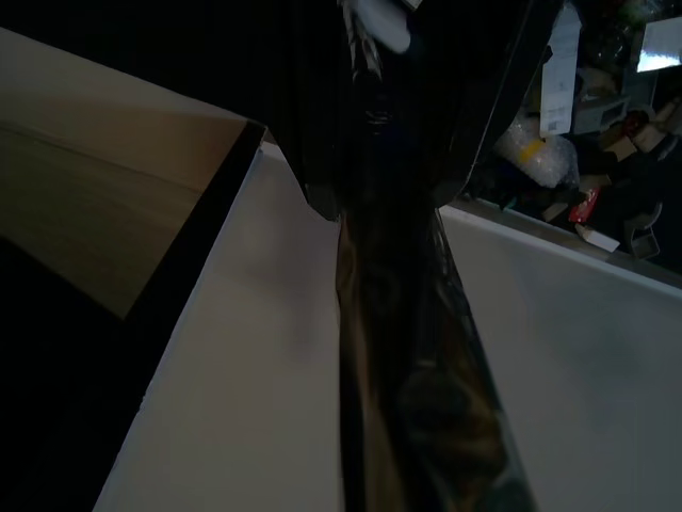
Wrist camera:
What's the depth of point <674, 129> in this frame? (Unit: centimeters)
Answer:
60.0
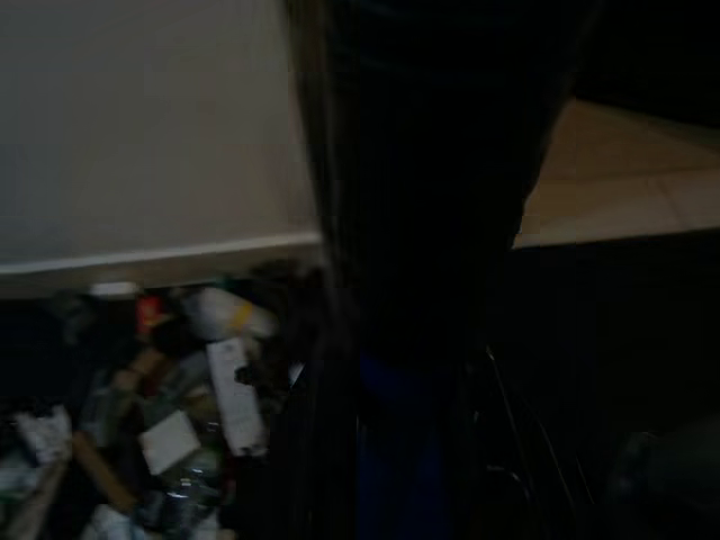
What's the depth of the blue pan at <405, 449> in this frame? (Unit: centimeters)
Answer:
8.0
